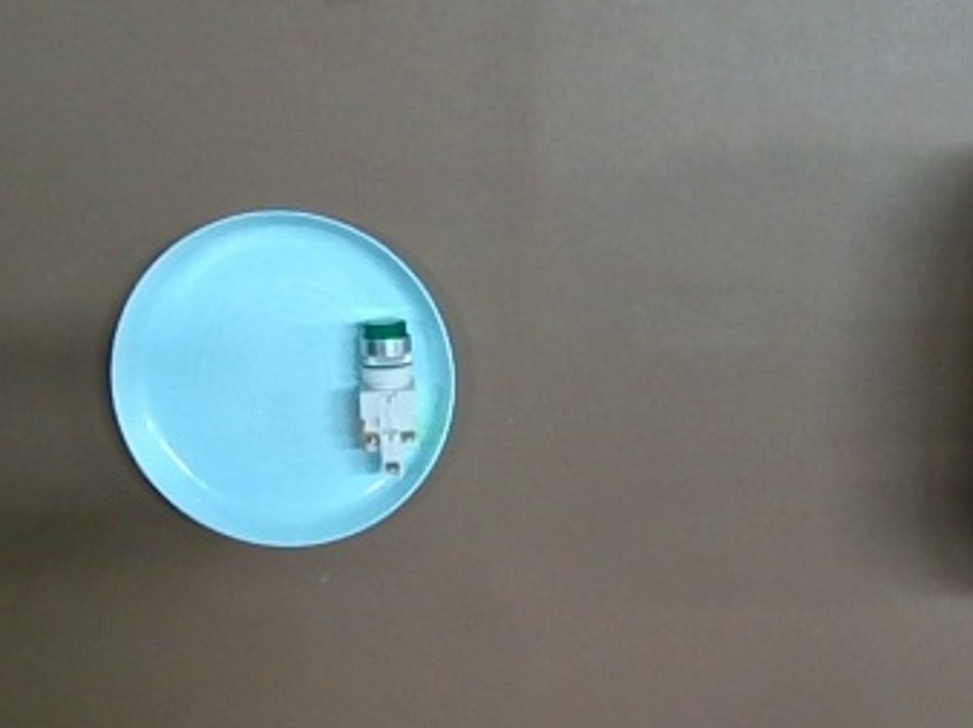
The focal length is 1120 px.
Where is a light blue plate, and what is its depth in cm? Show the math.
Position in the image: (234, 369)
Opposite edges: (113, 378), (453, 378)
Size in pixels = 453 - 113 = 340 px
Real size ~ 18.4 cm
Depth = focal length * real size / size in pixels = 1120 * 18.4 / 340 = 60.6 cm
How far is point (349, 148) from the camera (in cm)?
58.7
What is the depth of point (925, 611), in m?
0.646
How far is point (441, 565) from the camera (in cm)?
64.0
